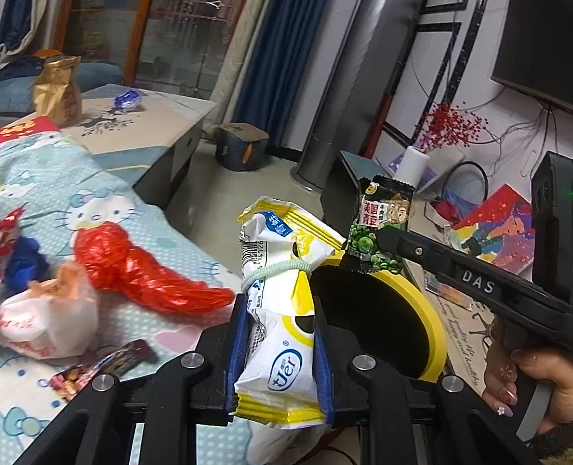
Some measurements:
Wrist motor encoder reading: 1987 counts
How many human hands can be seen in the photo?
One hand can be seen, at the right side.
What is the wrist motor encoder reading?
1987 counts
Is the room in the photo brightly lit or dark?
Brightly lit
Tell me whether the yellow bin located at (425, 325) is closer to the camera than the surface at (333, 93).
yes
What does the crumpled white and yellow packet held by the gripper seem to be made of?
Thin plastic
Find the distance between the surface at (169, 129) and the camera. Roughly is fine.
Depth: 3 ft.
